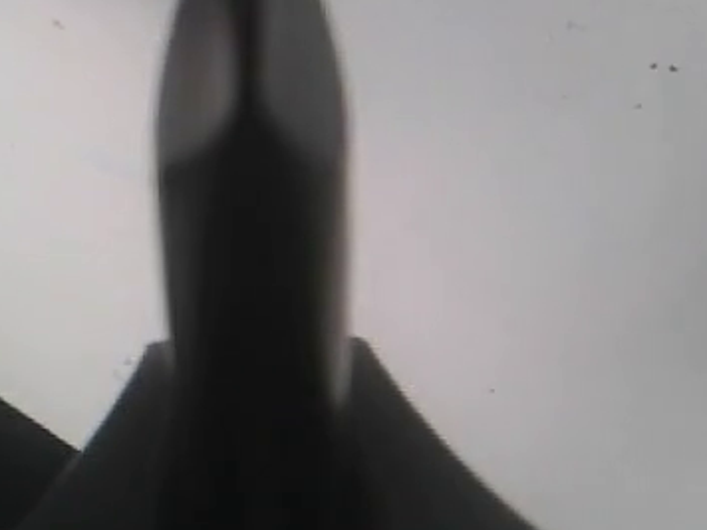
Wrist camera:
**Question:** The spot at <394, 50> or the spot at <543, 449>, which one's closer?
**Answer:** the spot at <394, 50>

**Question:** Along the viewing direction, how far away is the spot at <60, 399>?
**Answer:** 0.276 m

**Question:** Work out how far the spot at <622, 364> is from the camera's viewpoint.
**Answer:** 0.239 m

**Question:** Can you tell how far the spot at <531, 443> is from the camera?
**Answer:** 0.252 m

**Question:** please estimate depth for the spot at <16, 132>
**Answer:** 0.242 m

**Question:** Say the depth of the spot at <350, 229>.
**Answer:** 0.237 m

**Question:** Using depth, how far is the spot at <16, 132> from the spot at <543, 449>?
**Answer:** 0.154 m

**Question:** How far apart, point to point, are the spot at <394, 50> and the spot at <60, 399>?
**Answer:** 0.140 m

